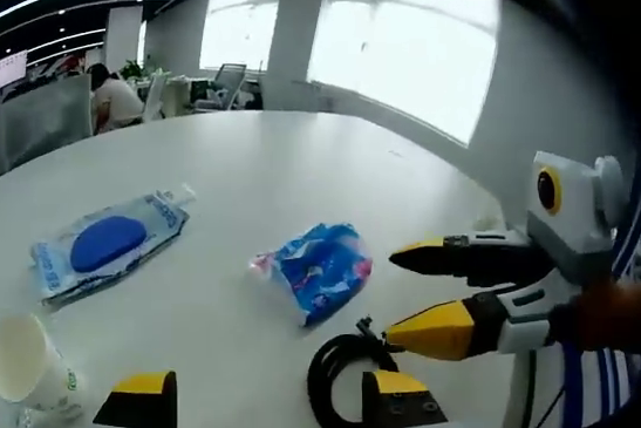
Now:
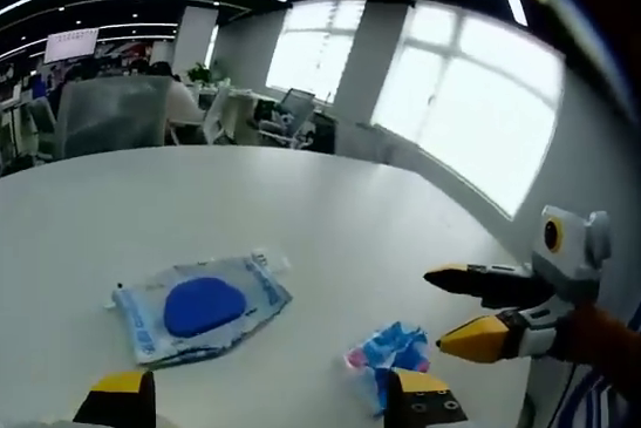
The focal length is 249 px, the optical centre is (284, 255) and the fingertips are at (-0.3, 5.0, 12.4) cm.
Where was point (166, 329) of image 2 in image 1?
[72, 268]
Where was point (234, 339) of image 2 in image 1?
[130, 263]
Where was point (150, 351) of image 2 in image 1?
[55, 287]
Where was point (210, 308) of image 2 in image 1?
[112, 242]
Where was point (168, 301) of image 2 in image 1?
[75, 244]
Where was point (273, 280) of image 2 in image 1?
[173, 206]
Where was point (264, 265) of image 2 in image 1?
[168, 198]
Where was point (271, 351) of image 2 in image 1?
[170, 268]
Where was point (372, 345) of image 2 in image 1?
[284, 247]
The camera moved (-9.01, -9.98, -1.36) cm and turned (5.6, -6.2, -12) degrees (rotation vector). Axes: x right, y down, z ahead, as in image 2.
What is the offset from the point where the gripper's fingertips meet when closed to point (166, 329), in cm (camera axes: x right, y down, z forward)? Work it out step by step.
Same point in image 1: (72, 268)
Lens distortion: too large to triangulate
Estimated depth ≈ 25.7 cm
Right of the camera ≈ -13.6 cm
Down from the camera ≈ 8.6 cm
Offset = (right, down, depth) − fingertips = (-13.6, 8.6, 25.7) − (-0.3, 5.0, 12.4) = (-13.3, 3.6, 13.3) cm
Would the fingertips close on that exact spot? no
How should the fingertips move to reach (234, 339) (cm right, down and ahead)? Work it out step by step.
Same point in image 1: (130, 263)
Lens distortion: too large to triangulate
Estimated depth ≈ 28.5 cm
Right of the camera ≈ -5.9 cm
Down from the camera ≈ 10.1 cm
Offset = (right, down, depth) − fingertips = (-5.9, 10.1, 28.5) − (-0.3, 5.0, 12.4) = (-5.6, 5.1, 16.1) cm
Would the fingertips close on that exact spot? no
